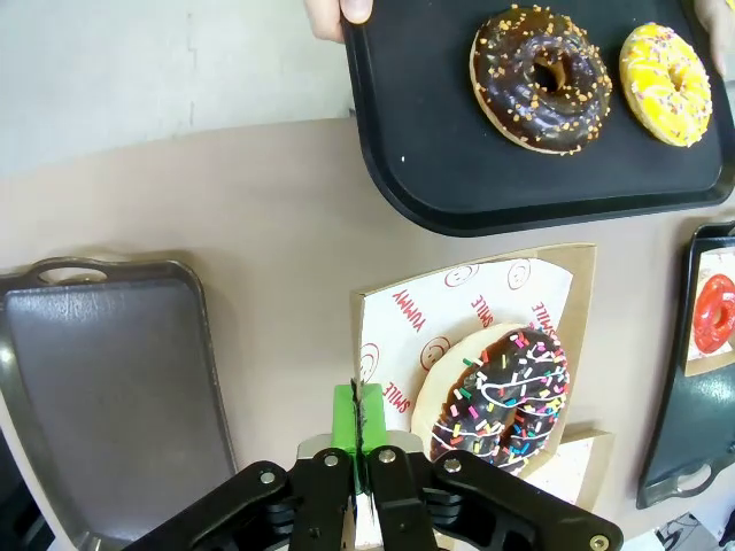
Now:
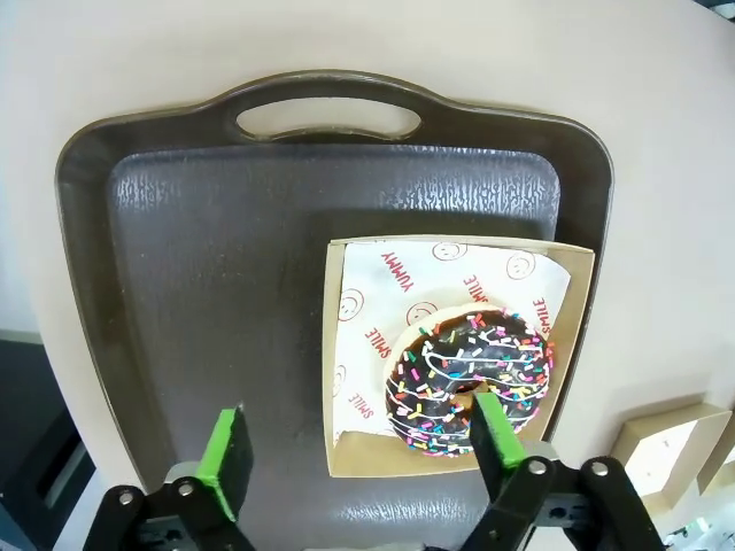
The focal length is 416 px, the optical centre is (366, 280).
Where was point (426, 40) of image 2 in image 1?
[112, 223]
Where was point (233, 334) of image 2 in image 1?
[61, 385]
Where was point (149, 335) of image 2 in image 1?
[29, 385]
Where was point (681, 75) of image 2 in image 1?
[290, 190]
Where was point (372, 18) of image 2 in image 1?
[88, 216]
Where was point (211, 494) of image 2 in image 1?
on the gripper
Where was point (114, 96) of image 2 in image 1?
out of view
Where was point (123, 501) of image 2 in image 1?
on the gripper
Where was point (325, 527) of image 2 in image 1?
[142, 522]
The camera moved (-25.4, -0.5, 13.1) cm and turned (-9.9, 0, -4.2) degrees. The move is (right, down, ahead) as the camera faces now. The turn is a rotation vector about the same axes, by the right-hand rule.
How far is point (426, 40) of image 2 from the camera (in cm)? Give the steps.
Same point in image 1: (112, 223)
Lens distortion: too large to triangulate
Depth: about 18.0 cm
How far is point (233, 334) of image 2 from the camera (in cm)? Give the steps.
Same point in image 1: (61, 385)
Lens distortion: too large to triangulate
Depth: about 23.2 cm
